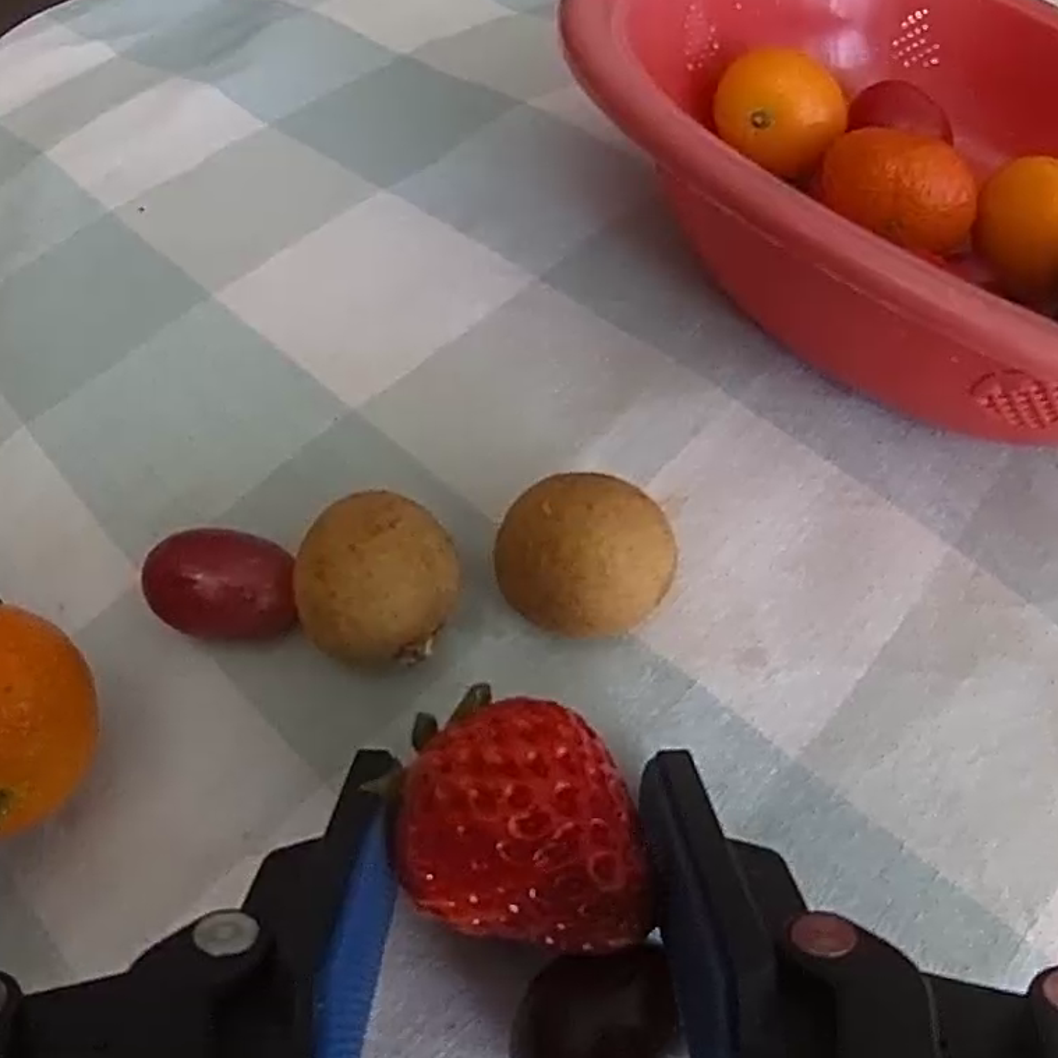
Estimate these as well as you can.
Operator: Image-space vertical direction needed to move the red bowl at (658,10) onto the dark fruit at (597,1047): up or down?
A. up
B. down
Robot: B
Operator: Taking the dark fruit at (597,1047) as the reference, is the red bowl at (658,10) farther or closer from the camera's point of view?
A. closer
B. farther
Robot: B
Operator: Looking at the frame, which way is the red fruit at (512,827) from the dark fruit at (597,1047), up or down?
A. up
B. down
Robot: A
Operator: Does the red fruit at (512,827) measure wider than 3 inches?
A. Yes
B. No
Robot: B
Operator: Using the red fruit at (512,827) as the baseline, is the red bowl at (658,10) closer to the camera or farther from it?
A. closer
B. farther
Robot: B
